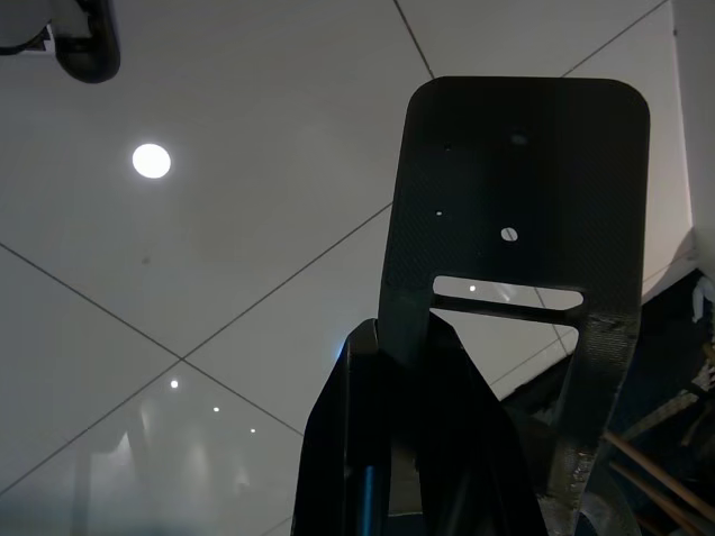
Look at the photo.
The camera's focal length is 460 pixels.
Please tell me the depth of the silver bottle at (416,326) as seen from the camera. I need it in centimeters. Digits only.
Not in view.
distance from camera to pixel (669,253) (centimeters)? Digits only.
100.7
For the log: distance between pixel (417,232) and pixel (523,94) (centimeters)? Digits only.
3.6
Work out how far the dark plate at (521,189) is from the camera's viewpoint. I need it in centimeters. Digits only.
8.5
